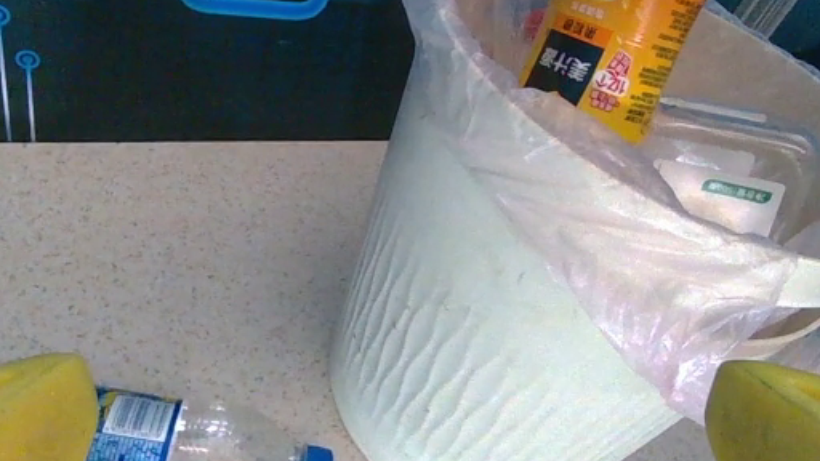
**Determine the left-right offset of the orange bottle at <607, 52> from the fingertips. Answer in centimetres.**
right 8.5 cm

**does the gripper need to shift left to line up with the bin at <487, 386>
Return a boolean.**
false

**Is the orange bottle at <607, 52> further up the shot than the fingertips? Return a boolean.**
true

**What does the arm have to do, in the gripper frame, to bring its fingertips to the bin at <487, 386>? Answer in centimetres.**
right 4.4 cm, down 16.7 cm and forward 15.7 cm

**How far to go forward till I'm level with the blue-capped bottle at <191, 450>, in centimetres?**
16.6 cm

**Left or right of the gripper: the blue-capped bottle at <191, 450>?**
left

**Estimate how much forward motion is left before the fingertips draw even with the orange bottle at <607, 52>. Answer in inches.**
7.2 in

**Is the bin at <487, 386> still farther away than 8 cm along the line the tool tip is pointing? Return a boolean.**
true

